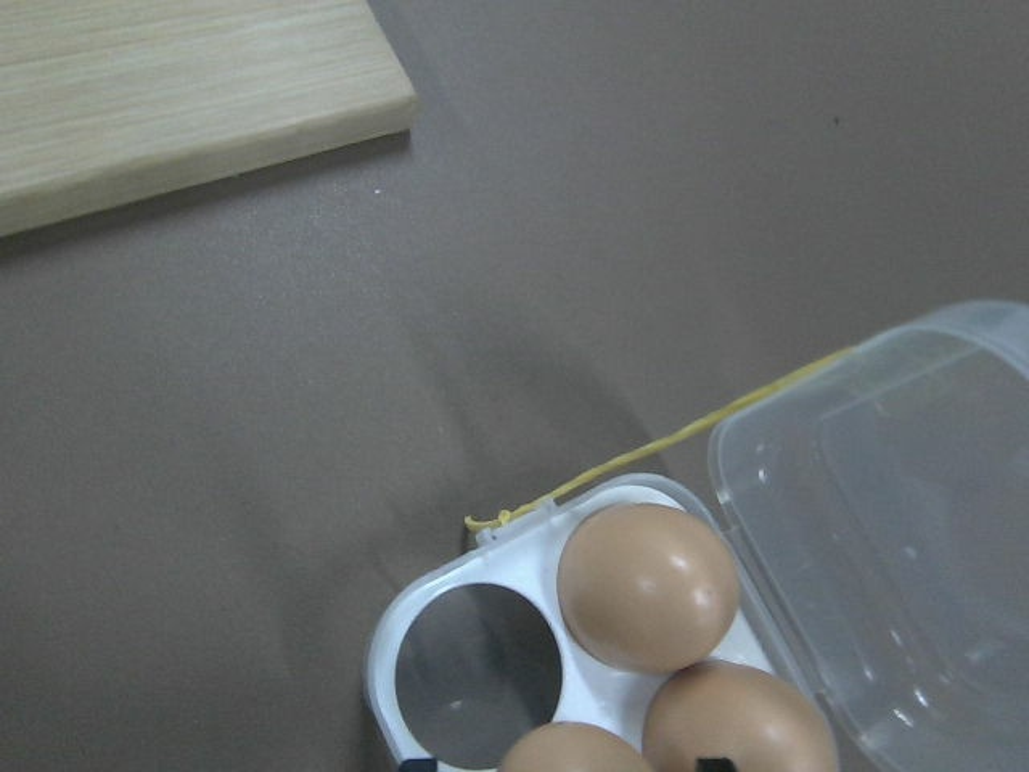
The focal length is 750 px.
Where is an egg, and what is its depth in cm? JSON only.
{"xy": [648, 586], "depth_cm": 17.5}
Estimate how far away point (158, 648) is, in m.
0.188
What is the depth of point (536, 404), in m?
0.241
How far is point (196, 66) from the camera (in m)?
0.225
